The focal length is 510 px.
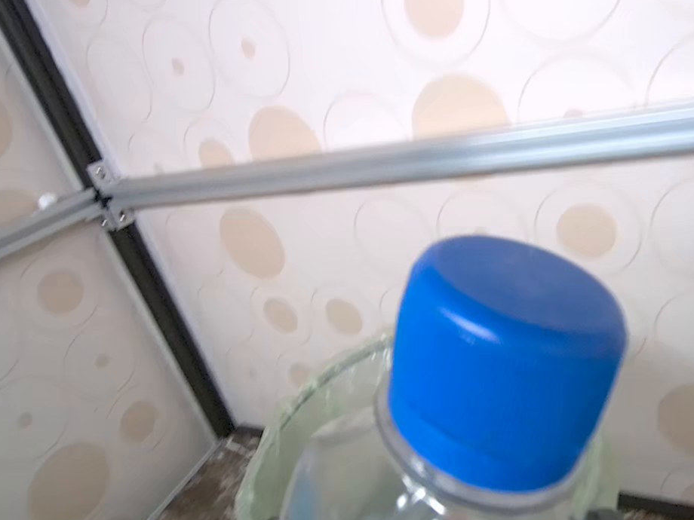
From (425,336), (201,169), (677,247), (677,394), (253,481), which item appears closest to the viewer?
(425,336)

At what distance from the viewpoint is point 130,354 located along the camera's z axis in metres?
0.86

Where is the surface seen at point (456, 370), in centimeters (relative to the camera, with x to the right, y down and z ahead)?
(1.5, 1.4, 6.7)

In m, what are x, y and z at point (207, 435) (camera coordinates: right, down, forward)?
(-0.237, 0.293, 0.970)

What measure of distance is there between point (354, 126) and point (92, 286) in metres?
0.48

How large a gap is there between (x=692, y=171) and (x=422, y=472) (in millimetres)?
439

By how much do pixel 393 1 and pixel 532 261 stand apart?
44.4cm

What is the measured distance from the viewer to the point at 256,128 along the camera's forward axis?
62.6 centimetres

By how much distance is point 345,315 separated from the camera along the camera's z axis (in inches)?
27.78

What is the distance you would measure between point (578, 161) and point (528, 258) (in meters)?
0.42

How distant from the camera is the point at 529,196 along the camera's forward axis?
48.4 centimetres

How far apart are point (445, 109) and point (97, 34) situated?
45.7cm

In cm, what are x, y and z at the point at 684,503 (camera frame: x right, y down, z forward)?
(39.6, 27.0, 53.6)

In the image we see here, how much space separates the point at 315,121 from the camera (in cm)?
57.5

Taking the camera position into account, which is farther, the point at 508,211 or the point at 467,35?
the point at 508,211

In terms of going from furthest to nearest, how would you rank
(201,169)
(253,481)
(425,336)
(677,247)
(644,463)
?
(201,169) > (644,463) > (677,247) > (253,481) > (425,336)

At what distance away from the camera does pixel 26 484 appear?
74.4 centimetres

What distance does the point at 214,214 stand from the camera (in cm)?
73.8

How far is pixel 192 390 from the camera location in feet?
3.04

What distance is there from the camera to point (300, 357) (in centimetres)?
79.8

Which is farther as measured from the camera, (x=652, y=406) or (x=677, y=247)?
(x=652, y=406)

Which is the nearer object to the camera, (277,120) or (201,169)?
(277,120)

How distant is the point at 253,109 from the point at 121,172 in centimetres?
28.0
